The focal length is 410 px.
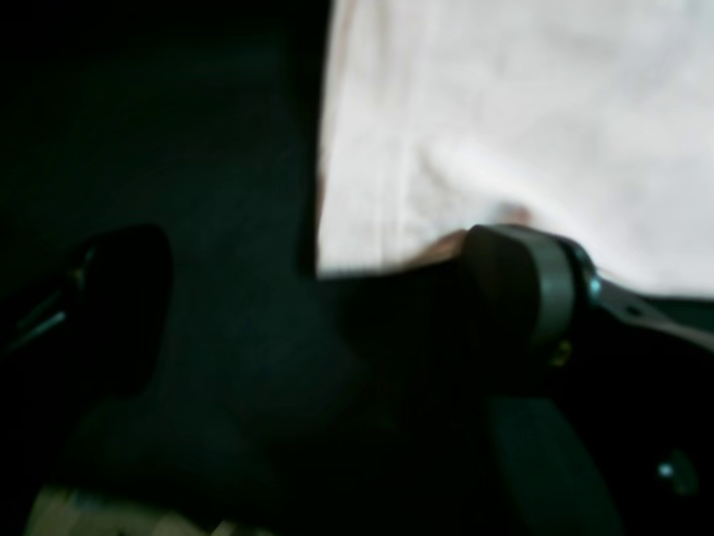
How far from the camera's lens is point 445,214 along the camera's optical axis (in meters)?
0.118

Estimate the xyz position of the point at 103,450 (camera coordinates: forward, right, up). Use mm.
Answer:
(116, -77, -56)

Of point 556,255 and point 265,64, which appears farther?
point 265,64

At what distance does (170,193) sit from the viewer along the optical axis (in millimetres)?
129

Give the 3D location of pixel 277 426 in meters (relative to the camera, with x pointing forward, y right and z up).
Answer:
(0.113, -0.023, -0.045)

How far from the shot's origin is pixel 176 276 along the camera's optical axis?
12.4 cm

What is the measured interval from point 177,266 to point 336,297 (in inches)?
2.06

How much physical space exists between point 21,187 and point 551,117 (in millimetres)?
177

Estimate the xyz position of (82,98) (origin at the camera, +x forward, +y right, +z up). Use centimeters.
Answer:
(13.9, -10.0, 6.2)

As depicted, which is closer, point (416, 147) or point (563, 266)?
point (563, 266)

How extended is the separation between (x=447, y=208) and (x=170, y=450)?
0.107 metres

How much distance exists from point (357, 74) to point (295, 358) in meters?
0.089

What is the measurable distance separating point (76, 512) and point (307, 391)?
0.079 metres

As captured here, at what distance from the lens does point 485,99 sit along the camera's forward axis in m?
0.123

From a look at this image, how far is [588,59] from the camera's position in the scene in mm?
123

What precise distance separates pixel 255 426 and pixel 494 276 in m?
0.078

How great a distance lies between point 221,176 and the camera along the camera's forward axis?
12.9 cm

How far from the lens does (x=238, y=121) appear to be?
5.18 inches

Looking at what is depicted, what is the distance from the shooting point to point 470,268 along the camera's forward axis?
8.9cm

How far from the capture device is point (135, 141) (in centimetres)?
13.4
